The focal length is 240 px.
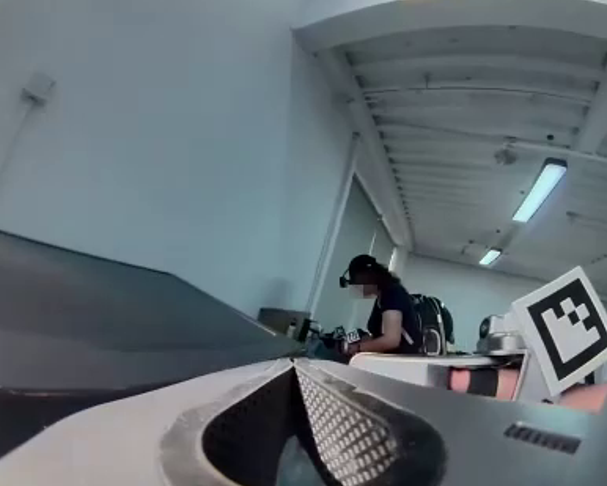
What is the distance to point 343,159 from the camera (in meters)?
2.080

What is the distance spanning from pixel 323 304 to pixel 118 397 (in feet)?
8.096

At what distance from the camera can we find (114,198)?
0.671m

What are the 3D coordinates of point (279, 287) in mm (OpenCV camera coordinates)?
(-165, 303, 1592)

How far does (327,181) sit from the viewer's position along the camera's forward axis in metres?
1.900

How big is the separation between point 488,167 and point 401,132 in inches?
42.36

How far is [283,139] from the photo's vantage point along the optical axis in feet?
4.439

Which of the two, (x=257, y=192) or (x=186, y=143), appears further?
(x=257, y=192)

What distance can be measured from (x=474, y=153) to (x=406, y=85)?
1.084 metres

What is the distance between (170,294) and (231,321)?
148 mm

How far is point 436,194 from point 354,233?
1.440 metres

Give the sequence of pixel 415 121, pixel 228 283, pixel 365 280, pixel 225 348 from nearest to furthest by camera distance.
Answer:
pixel 225 348 < pixel 228 283 < pixel 365 280 < pixel 415 121

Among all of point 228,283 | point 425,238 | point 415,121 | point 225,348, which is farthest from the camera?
point 425,238

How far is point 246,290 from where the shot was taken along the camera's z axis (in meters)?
1.320

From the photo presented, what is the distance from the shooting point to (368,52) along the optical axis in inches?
58.90

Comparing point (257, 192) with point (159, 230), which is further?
point (257, 192)

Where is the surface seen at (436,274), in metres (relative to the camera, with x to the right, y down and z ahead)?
(2.912, 0.687, 4.820)

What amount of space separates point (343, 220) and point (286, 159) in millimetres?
1360

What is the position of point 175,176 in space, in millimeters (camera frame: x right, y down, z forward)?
(-510, -266, 851)

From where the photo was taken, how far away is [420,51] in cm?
133.4

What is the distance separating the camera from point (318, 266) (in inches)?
79.59

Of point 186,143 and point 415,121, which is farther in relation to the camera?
point 415,121

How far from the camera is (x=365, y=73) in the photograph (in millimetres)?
1677
